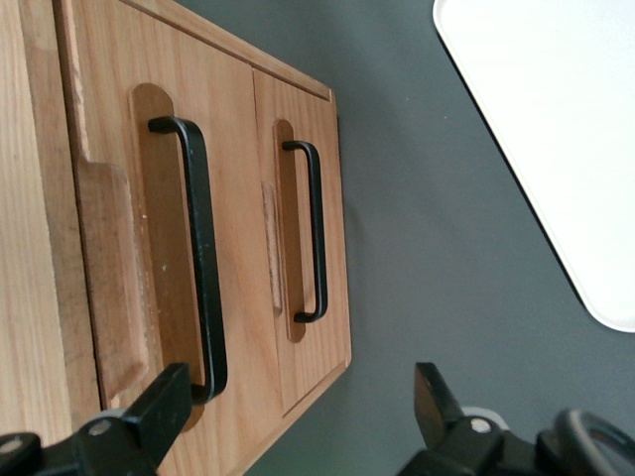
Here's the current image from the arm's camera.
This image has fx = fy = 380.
What is the depth value of the spot at pixel (306, 182)?
38.5 cm
Estimate depth: the spot at pixel (104, 346).
19.7 cm
I need to know if the spot at pixel (409, 203) is closer than 20 cm to the camera. Yes or no?
No
Given the spot at pixel (256, 281) and the spot at pixel (612, 440), return the one closer to the camera.
The spot at pixel (612, 440)
How far is the spot at pixel (256, 281) to the spot at pixel (104, 346)?
13.0 cm
Tell me if the spot at pixel (54, 85) is nearer to the camera than 7.9 cm. Yes or no?
No
Work out how far the spot at pixel (409, 203) is from the spot at pixel (612, 440).
35.0 cm
